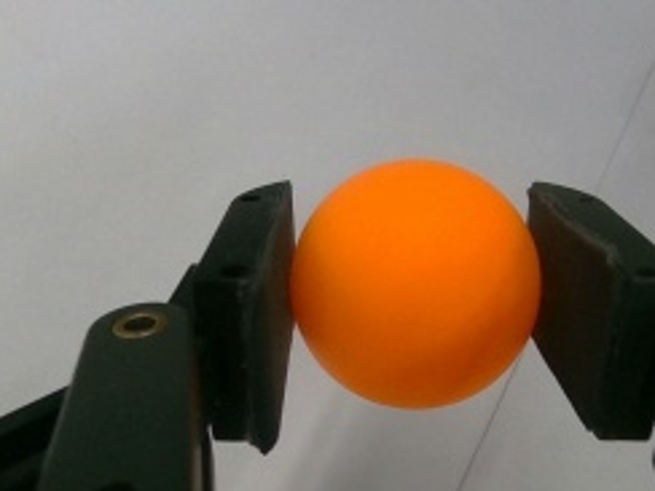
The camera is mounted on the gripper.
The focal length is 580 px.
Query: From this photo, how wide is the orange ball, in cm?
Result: 4 centimetres
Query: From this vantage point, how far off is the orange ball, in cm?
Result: 8 centimetres
